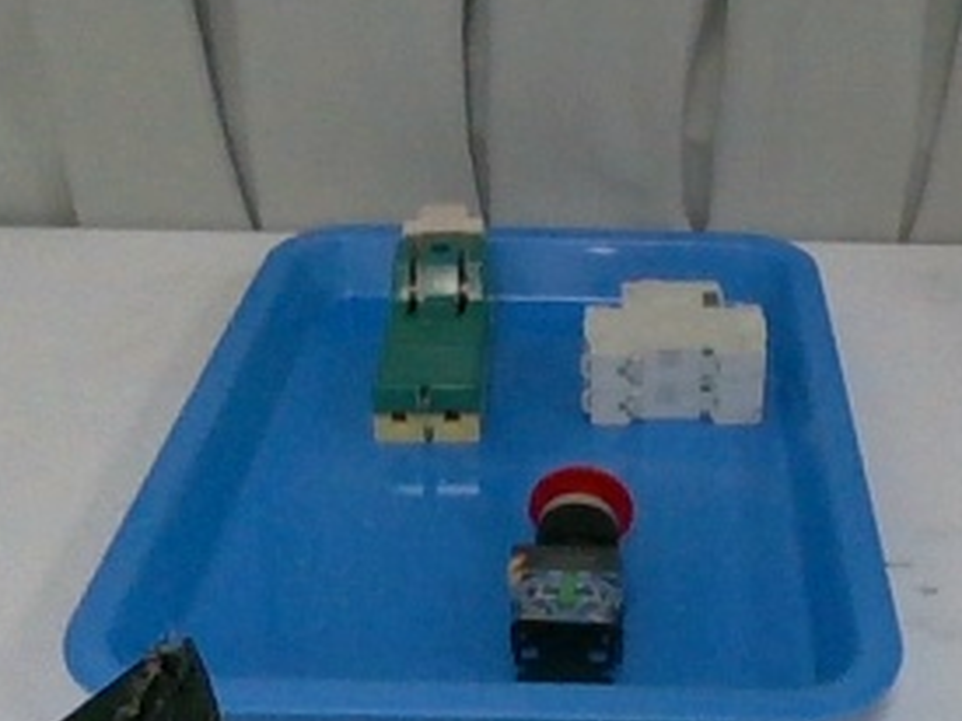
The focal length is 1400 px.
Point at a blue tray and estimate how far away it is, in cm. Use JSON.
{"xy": [215, 565], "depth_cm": 51.0}
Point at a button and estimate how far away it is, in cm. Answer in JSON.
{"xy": [568, 579], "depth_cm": 46.3}
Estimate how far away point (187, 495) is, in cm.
49.9
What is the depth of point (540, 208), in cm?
72.6
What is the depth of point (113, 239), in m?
0.733
